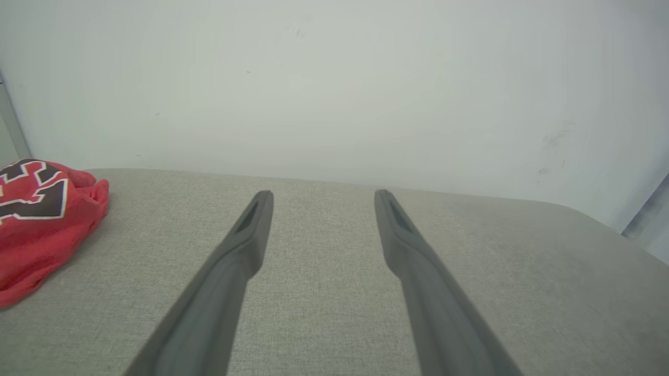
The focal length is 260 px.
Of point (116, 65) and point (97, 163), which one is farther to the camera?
point (97, 163)

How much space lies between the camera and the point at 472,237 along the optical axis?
379 millimetres

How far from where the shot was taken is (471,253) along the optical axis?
13.60 inches

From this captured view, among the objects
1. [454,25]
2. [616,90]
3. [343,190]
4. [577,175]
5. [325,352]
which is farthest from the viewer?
[577,175]

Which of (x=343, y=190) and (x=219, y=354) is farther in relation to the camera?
(x=343, y=190)

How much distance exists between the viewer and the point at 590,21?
0.570 meters

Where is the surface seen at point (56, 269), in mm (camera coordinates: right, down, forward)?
(-269, 86, 234)

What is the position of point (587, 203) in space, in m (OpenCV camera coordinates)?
(0.864, 0.078, 0.829)

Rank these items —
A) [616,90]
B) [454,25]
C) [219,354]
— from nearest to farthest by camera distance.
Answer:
[219,354] → [454,25] → [616,90]

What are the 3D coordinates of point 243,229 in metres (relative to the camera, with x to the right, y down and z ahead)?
(-0.030, 0.016, 0.084)

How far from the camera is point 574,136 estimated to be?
2.318 feet

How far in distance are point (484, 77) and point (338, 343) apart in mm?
662

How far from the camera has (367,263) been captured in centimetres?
30.0

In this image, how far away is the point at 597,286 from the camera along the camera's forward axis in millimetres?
324

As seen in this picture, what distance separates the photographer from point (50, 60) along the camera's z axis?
50.7cm

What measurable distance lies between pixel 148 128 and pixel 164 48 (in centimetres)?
18.8

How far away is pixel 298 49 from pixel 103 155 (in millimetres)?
541

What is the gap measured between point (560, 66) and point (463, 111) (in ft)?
0.878

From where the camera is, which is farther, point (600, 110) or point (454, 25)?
point (600, 110)

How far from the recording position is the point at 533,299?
287 mm

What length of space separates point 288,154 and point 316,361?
501 millimetres

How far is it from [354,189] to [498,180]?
1.720ft

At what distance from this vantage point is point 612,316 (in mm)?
283
